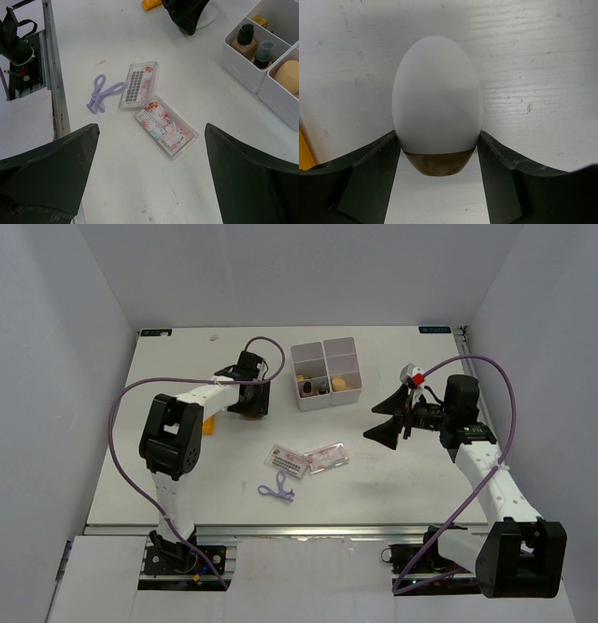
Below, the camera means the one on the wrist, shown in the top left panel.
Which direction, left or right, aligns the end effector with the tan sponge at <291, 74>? right
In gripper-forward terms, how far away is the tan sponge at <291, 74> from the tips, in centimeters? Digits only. 12.6
